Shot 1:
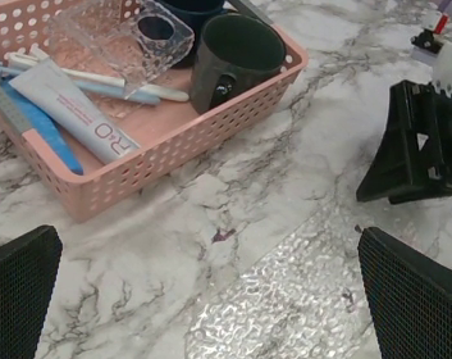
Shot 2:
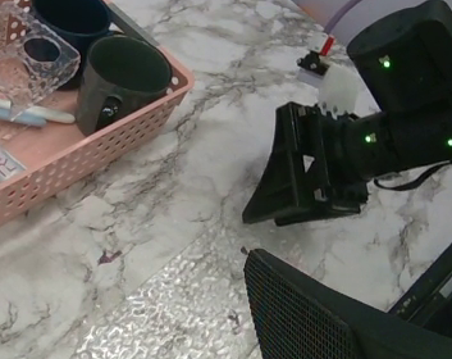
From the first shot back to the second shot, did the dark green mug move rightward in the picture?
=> No
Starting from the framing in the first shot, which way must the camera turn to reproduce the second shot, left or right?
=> Right
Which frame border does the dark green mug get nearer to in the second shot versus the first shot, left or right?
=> Left
